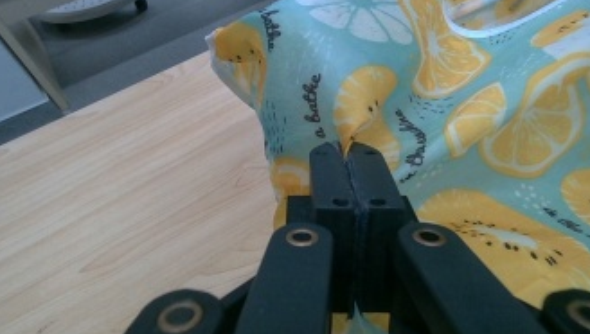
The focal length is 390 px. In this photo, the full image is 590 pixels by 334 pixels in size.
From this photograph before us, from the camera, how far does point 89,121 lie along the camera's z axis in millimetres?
384

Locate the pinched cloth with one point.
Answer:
[499, 108]

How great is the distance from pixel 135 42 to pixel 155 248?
57.26 inches

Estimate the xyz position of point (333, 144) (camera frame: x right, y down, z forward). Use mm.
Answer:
(13, -8, 130)

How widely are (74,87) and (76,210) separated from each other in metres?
1.28

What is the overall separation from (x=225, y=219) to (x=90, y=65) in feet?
4.71

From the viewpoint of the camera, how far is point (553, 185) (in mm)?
178

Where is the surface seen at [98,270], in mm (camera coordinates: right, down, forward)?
(-140, 74, 282)

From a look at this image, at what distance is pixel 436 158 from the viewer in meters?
0.17

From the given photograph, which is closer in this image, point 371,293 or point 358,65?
point 371,293

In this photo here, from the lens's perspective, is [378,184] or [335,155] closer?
[378,184]

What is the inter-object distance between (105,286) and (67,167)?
0.433ft

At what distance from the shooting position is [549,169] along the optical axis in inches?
7.09

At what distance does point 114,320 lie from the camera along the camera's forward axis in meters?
0.26

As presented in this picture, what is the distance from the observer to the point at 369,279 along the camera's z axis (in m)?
0.09

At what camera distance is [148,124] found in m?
0.37

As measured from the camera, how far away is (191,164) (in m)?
0.33

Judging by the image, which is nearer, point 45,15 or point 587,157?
point 587,157
